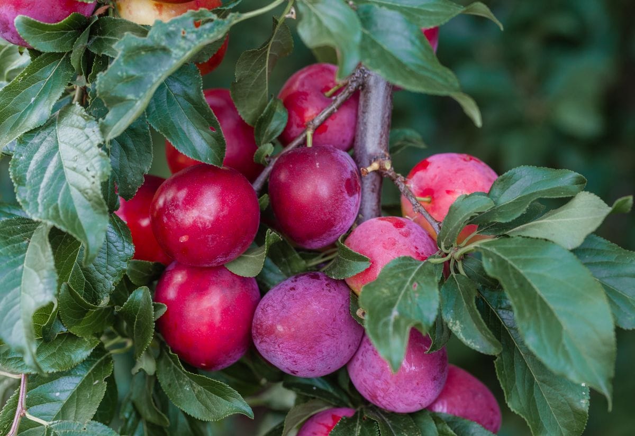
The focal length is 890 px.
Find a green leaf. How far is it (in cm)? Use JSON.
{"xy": [555, 307], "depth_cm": 30.2}
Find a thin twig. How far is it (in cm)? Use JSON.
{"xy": [315, 123], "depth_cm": 38.9}
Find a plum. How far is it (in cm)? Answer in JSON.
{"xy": [306, 325], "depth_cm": 36.1}
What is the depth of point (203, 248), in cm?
35.8
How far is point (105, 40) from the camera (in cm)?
34.0
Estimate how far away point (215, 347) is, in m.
0.372
